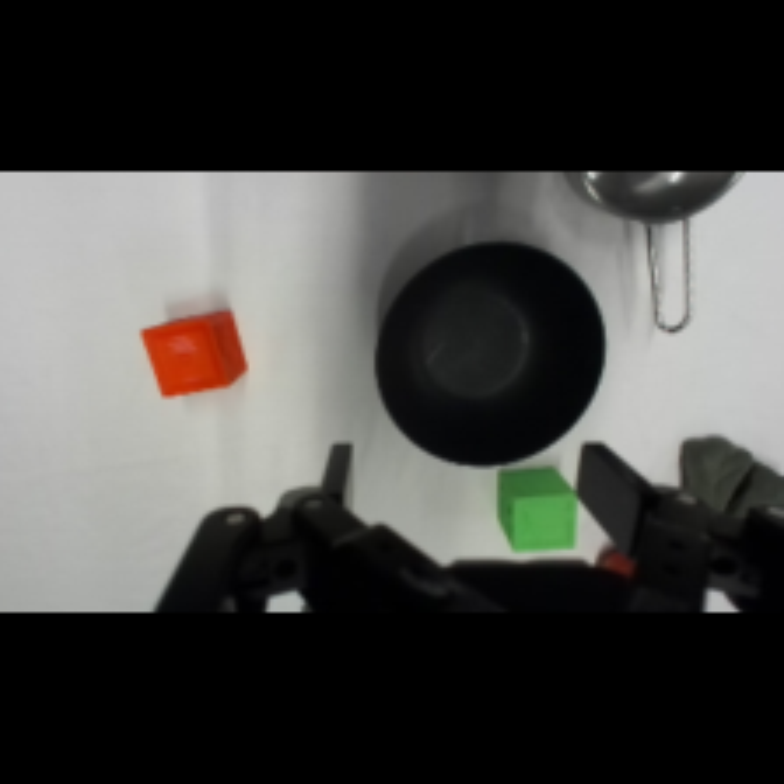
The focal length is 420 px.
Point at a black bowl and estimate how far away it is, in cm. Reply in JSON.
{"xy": [491, 355], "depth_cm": 38.0}
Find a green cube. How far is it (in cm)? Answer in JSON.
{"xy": [537, 509], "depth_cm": 37.4}
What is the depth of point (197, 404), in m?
0.393
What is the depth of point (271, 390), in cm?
39.0
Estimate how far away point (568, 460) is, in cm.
41.6
